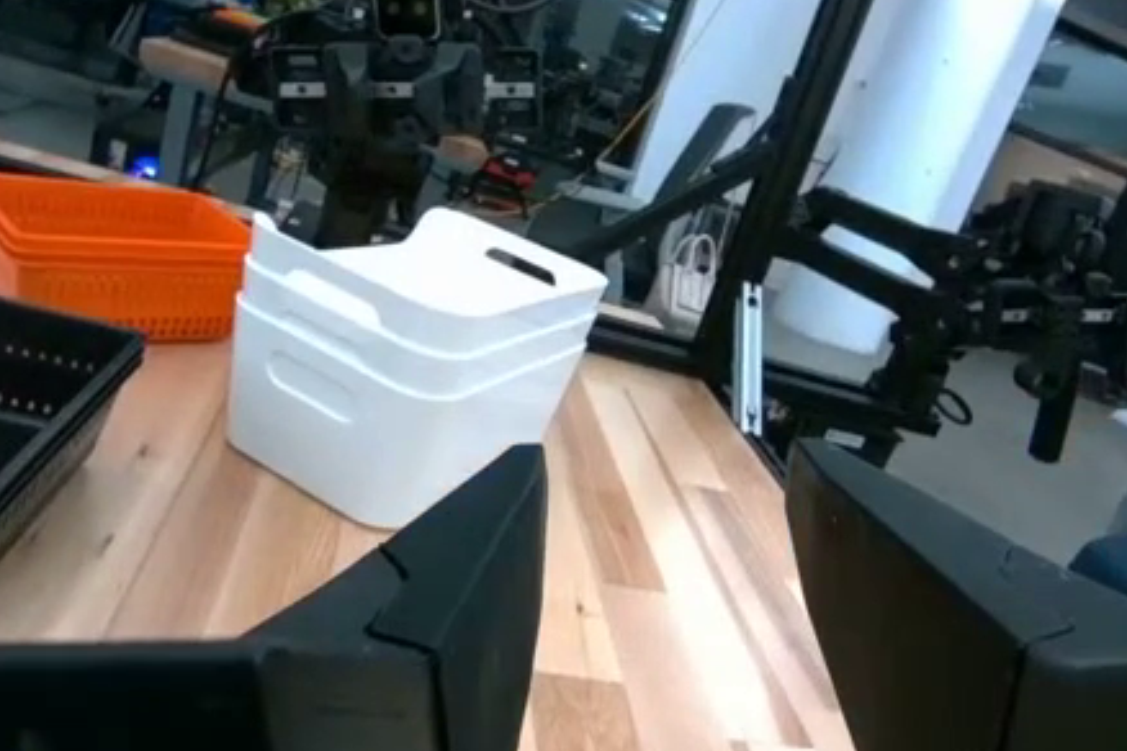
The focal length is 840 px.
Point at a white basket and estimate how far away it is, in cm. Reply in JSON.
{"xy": [379, 446], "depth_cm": 40.6}
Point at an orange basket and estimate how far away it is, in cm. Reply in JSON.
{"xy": [122, 253], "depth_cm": 48.3}
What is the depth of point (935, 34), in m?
3.49
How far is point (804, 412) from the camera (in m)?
0.91
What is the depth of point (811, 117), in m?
0.80
